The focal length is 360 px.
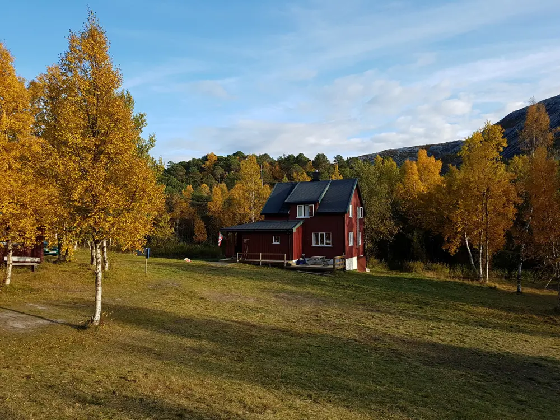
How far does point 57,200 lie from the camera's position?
446 inches

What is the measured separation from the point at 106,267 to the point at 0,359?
14.3m

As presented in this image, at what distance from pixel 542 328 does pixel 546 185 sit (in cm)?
999

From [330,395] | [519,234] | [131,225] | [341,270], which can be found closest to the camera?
[330,395]

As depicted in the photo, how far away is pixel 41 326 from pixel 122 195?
475 centimetres

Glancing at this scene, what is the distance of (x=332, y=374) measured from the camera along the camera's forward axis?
923 centimetres

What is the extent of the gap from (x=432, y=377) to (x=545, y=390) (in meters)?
3.11

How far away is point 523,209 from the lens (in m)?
39.6

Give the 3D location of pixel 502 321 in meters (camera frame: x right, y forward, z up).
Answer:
(11.15, 17.84, -5.61)

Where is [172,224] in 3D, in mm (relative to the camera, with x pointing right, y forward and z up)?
(-20632, 68000, -2840)

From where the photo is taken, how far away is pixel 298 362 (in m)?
9.92

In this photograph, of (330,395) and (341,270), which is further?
(341,270)

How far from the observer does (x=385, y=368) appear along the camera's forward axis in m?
10.0

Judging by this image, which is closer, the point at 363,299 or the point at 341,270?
the point at 363,299

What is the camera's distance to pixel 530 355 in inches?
499

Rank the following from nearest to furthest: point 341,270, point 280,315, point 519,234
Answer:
1. point 280,315
2. point 519,234
3. point 341,270

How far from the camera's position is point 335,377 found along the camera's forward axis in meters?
9.05

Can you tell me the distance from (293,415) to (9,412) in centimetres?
470

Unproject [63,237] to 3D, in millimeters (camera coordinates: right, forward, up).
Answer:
(-7363, 12055, -922)

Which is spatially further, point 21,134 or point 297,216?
point 297,216

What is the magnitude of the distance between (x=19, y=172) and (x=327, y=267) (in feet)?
75.9

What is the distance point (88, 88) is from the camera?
11789 millimetres

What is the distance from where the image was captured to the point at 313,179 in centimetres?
4072
